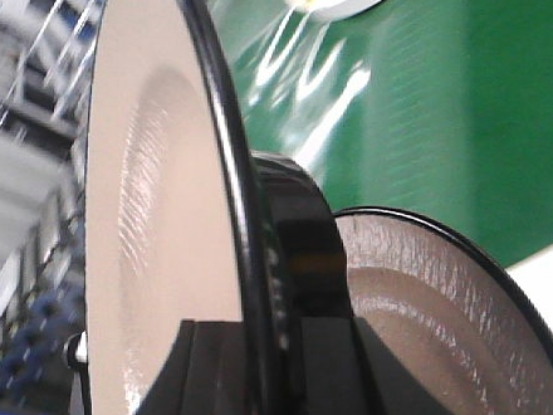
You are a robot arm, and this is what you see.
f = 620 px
### Where along the depth axis is the spot at x=243, y=354, counting from the camera? Answer in centimetres. Leave out the unit.
10

### Is it more than 24 cm from the camera to the spot at x=214, y=87? Reply YES or NO.
NO.

### Please report the distance between the lens and the spot at x=548, y=394. Answer in centimetres. Leave out the unit.
23

### i need the depth for the spot at x=532, y=69
Answer in centimetres. Leave out the unit.
58

